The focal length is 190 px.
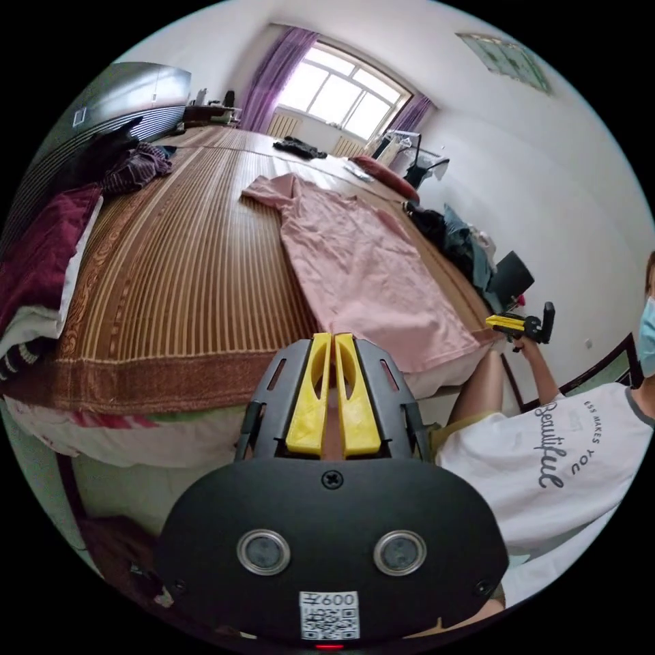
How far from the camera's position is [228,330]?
29.8cm

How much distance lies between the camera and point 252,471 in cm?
4.8

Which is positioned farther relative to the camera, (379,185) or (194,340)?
(379,185)

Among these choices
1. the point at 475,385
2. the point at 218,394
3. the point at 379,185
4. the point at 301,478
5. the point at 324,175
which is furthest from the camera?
the point at 379,185

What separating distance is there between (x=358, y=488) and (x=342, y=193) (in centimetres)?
125.5

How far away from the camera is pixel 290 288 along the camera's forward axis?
16.23 inches

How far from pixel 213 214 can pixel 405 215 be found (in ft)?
4.630

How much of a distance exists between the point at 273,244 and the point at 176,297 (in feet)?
0.919

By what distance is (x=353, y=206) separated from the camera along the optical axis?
33.76 inches

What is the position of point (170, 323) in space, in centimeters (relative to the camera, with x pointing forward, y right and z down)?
(25.3, -26.6, -2.0)

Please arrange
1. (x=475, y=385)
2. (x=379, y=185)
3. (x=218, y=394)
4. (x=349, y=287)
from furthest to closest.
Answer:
(x=379, y=185)
(x=475, y=385)
(x=349, y=287)
(x=218, y=394)

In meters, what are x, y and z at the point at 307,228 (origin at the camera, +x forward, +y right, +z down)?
(0.553, -0.076, -0.337)

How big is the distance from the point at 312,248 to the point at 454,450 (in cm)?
79.0

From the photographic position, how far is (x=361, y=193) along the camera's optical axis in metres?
1.126

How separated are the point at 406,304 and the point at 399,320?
0.097 meters

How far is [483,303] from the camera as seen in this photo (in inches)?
44.05

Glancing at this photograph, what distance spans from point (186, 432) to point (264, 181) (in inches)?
35.64

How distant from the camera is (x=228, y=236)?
0.404m

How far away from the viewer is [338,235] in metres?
0.615

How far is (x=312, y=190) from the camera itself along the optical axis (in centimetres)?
73.5

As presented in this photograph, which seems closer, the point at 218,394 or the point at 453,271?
the point at 218,394

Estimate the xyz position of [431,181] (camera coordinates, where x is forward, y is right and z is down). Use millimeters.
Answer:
(3554, 2528, -3880)

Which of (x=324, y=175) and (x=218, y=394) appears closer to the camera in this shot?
(x=218, y=394)
